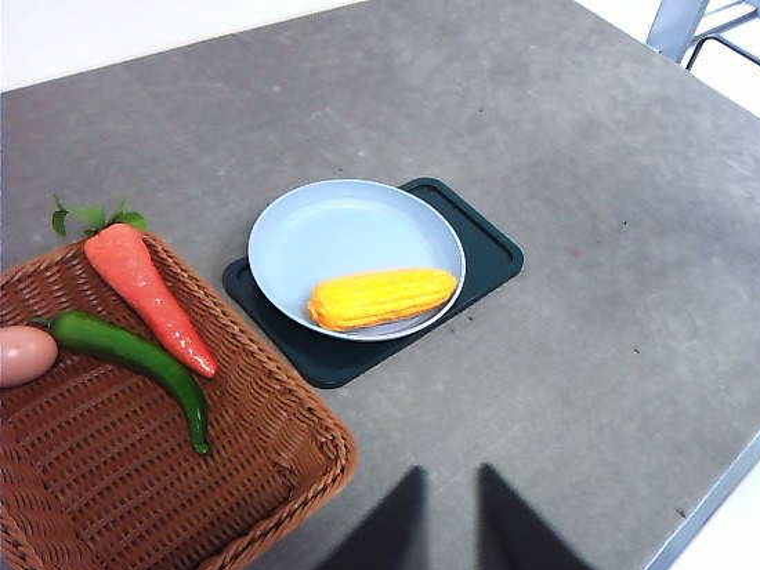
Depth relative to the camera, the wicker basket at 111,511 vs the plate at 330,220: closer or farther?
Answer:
closer
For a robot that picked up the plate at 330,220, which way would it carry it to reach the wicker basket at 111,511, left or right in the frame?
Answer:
left
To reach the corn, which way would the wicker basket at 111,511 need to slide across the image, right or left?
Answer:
right
